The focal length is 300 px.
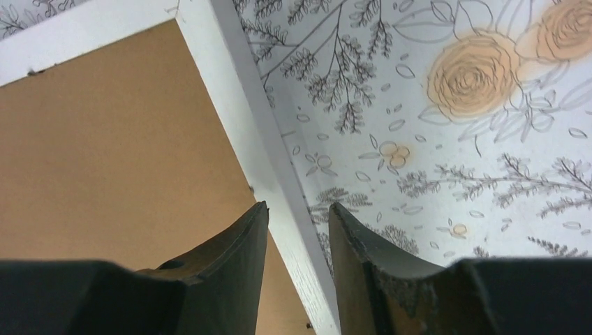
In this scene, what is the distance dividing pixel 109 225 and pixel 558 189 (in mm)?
284

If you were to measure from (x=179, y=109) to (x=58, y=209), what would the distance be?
13.6 centimetres

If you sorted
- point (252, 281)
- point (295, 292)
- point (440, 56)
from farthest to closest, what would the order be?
1. point (295, 292)
2. point (440, 56)
3. point (252, 281)

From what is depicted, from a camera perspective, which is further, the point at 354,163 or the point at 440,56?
the point at 354,163

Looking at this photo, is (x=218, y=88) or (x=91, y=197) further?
(x=91, y=197)

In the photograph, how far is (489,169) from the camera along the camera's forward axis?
0.531 feet

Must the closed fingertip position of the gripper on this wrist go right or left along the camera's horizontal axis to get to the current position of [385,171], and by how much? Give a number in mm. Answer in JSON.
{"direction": "right", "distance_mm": 51}

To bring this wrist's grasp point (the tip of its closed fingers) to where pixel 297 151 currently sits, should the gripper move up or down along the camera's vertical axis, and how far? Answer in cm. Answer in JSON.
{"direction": "up", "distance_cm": 3.0}

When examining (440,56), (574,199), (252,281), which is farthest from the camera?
(574,199)

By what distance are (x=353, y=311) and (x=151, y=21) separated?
14.6cm

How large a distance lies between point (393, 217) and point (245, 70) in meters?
0.123

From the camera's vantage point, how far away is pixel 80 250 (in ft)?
0.774

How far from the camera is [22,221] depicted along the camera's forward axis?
228 millimetres

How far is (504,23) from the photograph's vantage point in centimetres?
12.8

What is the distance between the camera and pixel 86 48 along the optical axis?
0.150m

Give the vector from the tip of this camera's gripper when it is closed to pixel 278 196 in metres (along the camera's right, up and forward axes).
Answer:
(-0.012, 0.003, 0.036)

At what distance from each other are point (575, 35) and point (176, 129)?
19.5 centimetres

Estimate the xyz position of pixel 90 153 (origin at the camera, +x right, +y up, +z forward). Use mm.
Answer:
(-131, 11, 188)

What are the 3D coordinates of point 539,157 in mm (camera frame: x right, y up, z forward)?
(124, 7, 154)

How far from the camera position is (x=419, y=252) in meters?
0.199

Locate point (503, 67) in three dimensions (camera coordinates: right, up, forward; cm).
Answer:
(9.3, 4.7, 13.6)

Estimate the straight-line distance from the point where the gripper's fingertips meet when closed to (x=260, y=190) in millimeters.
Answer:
44

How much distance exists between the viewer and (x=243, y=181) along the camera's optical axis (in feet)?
0.610

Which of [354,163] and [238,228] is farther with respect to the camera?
[354,163]

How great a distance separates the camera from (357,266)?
74 mm

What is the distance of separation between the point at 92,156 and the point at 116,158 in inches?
0.65

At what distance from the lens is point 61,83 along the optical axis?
0.543 feet
